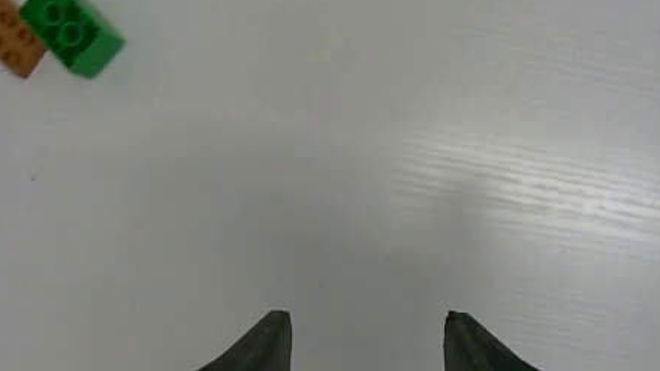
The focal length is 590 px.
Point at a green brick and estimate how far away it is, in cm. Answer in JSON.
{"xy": [69, 26], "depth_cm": 32.8}
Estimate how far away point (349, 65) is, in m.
0.326
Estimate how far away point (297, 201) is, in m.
0.335
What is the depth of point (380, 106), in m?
0.325
